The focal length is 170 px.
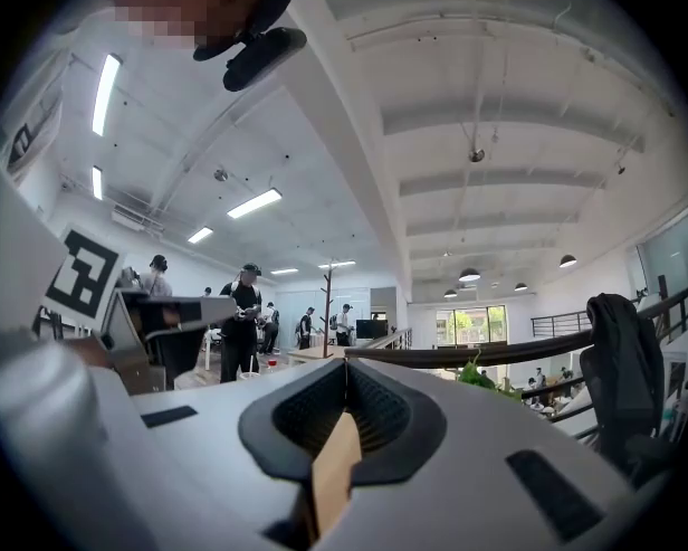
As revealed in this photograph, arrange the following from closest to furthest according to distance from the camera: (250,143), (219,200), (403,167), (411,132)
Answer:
(411,132) → (250,143) → (403,167) → (219,200)

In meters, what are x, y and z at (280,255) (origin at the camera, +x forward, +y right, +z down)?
(6.651, -2.583, -0.826)

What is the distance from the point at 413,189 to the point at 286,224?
11.039 ft

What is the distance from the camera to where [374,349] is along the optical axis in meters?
0.779

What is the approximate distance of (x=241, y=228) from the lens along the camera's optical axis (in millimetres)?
4661

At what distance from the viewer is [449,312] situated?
617.9 centimetres

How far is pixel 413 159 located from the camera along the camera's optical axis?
248.6 centimetres

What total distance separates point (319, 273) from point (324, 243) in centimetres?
141.5

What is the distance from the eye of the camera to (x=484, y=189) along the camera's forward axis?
107.00 inches

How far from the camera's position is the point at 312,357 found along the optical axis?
1.749 m

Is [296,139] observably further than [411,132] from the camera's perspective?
Yes

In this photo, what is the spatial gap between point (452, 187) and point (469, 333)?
227.31 inches

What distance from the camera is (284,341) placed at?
6001 mm

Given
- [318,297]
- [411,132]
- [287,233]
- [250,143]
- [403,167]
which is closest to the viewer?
[411,132]

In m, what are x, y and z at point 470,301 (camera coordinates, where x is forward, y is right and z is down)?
(5.815, 5.090, 1.028)

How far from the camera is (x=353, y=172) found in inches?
43.17

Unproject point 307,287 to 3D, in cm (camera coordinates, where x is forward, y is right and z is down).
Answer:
(650.5, -142.0, 48.1)

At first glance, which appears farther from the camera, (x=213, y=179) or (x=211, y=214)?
(x=211, y=214)

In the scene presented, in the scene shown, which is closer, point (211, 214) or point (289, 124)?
point (289, 124)

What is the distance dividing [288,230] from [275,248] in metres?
1.538

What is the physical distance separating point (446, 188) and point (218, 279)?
23.613 feet

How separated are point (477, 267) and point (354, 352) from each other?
738.4 centimetres

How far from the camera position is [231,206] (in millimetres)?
3608
